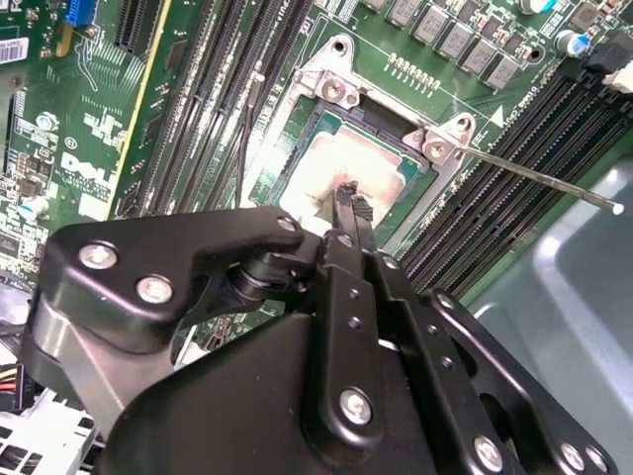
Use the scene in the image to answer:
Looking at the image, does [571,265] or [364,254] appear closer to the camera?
[364,254]

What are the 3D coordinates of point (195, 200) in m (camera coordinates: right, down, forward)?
(-0.053, -0.015, 0.174)

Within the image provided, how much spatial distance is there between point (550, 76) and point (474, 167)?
0.041 m

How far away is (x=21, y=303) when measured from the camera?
0.236 meters

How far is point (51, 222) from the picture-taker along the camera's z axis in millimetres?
189

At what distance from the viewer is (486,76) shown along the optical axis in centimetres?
13.9

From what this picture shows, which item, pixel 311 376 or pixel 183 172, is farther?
pixel 183 172

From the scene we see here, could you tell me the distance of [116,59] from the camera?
0.148 m

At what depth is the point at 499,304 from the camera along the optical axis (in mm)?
183

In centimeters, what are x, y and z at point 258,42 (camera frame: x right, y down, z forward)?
(-2.0, -6.9, 14.1)

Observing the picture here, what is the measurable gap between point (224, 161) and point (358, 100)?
2.39 inches

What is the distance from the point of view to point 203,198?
0.570 feet

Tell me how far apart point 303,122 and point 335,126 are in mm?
13

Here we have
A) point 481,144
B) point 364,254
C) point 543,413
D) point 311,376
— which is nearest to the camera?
point 311,376

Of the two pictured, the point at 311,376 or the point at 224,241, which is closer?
the point at 311,376

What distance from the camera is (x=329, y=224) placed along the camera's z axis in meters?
0.164

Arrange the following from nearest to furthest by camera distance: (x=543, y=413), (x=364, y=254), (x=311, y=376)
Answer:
(x=311, y=376) → (x=543, y=413) → (x=364, y=254)

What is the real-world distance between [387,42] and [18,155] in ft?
0.537

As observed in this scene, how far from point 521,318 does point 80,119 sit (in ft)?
0.671

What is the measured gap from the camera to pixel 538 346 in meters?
0.154

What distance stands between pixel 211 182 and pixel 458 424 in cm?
13.4

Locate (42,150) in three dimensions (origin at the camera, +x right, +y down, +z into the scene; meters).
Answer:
(-0.119, -0.036, 0.169)

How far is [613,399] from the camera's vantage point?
122 millimetres
